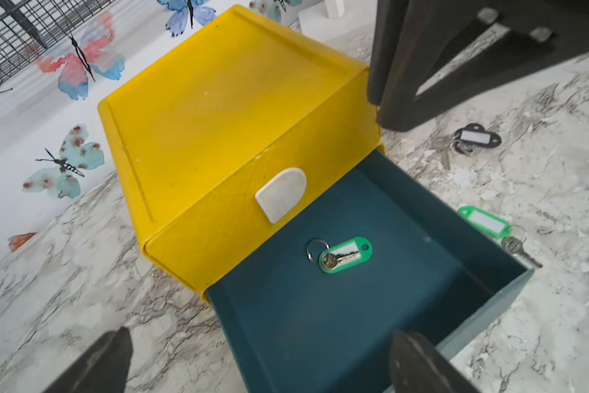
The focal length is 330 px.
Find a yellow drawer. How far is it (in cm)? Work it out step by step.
Position in the image: (251, 103)
Edge pixels: (131, 214), (331, 48)
Size in the image = √((331 - 131)² + (214 - 48)²) = 260 px
Real size ≈ 17.7 cm
Distance = focal length × real size / size in the image = 330 × 17.7 / 260 = 22.5 cm
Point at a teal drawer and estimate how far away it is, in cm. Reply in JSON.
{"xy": [310, 325], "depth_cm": 27.3}
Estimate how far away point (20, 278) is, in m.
0.565
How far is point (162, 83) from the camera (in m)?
0.307
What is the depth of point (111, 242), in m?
0.533
